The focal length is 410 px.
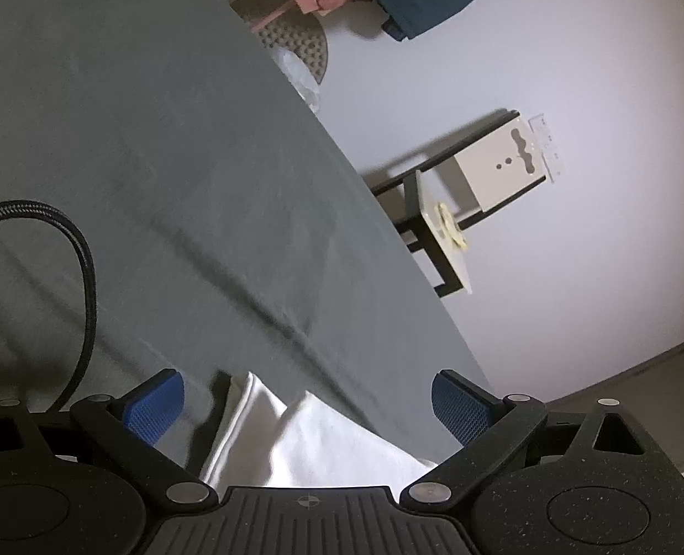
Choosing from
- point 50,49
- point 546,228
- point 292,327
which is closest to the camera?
point 50,49

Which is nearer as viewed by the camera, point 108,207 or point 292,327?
point 108,207

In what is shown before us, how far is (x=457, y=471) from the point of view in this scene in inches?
2.74

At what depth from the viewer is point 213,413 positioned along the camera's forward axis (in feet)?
0.66

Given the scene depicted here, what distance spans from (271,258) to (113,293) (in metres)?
0.14

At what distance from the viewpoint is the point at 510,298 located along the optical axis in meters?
2.18

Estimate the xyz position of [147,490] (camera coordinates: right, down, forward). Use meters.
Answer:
(-0.032, 0.037, 0.059)

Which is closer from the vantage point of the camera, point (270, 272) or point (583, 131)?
point (270, 272)

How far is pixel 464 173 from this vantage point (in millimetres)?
1686

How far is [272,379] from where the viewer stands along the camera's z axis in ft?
0.83

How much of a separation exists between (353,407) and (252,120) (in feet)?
0.88

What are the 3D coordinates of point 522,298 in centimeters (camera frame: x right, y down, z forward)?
(102.1, 11.6, 217.4)

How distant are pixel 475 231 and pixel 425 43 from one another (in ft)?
3.01

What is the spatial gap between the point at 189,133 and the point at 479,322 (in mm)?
2255

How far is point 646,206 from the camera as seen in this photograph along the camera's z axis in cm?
174.6

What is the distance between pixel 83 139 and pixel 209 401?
152mm

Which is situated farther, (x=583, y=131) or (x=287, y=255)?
(x=583, y=131)

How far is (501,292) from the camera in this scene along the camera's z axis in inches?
85.01

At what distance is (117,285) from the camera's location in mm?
172

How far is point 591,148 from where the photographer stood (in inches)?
63.58

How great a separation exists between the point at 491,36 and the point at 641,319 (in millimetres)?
2026

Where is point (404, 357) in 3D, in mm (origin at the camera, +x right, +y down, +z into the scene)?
(71, 90, 459)

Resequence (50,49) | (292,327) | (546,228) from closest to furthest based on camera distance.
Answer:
(50,49), (292,327), (546,228)
